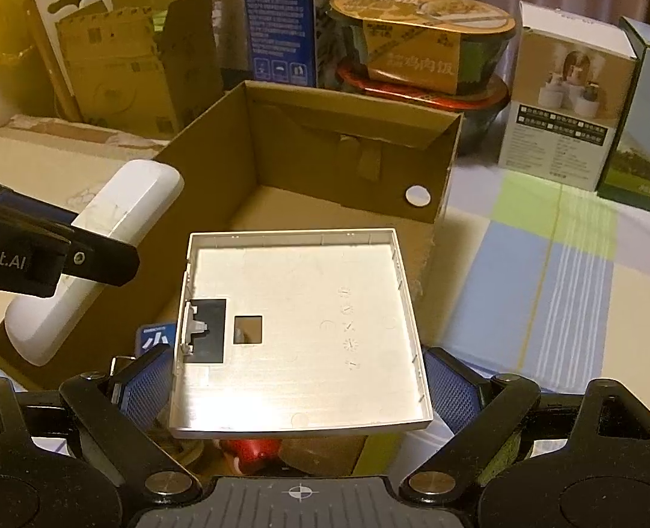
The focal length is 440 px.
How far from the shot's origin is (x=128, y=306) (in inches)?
13.04

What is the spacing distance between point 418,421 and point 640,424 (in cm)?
7.2

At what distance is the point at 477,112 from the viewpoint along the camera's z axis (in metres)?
0.455

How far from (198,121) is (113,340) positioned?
0.195 metres

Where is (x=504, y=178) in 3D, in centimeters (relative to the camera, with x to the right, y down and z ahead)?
(21.3, -9.9, 49.7)

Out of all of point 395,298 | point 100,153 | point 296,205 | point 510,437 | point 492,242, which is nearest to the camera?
point 510,437

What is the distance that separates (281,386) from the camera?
5.43 inches

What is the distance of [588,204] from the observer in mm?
465

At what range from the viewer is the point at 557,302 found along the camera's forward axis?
0.377m

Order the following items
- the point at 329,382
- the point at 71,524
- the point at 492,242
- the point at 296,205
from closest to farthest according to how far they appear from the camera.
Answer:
1. the point at 71,524
2. the point at 329,382
3. the point at 492,242
4. the point at 296,205

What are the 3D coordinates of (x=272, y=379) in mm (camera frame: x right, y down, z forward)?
(-17, 37, 139)

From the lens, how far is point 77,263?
145 millimetres

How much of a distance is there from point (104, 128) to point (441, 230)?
1082 mm

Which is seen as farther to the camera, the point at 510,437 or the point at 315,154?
the point at 315,154

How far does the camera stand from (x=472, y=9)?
1.400 feet

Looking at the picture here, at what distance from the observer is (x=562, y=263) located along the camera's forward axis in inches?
16.05

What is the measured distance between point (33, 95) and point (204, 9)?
728 mm

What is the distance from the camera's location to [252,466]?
0.269 metres

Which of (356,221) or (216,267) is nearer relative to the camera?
(216,267)

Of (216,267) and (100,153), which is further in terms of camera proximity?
(100,153)

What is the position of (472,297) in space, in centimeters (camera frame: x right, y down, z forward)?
(13.2, 3.0, 38.7)

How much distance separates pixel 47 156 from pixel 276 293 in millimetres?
1244

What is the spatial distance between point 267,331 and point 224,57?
180.5 centimetres
